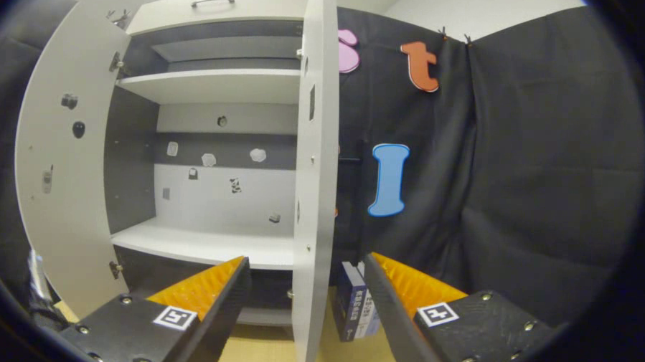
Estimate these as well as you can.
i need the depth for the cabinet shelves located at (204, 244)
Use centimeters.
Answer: 54.2
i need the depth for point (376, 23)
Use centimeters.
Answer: 76.0
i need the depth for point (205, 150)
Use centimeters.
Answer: 66.8
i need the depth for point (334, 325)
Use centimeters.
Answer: 72.2
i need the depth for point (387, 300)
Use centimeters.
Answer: 10.2
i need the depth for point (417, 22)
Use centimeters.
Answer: 124.1
